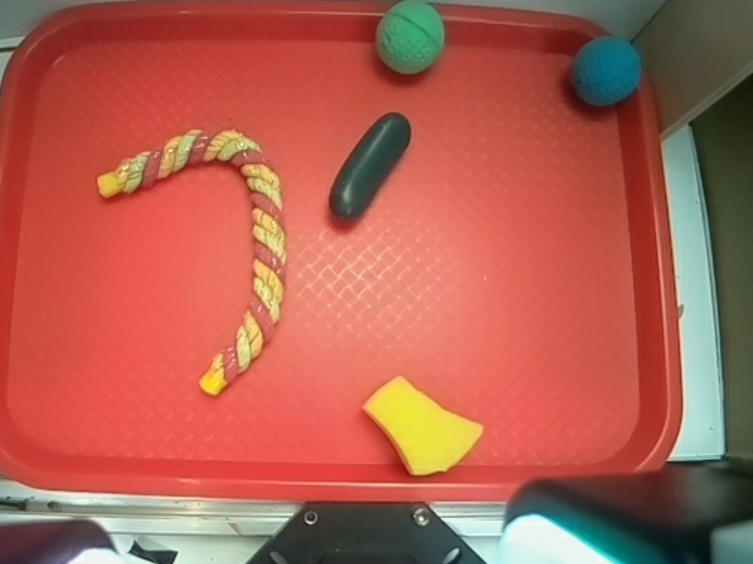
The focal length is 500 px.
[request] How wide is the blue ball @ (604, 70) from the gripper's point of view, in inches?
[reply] 1.6
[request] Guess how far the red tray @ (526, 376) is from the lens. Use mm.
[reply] 287
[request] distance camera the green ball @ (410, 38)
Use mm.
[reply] 279
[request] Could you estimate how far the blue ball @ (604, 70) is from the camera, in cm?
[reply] 28.1
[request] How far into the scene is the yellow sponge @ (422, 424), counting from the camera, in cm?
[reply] 25.5
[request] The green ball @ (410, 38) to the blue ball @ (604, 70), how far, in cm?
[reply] 12.0
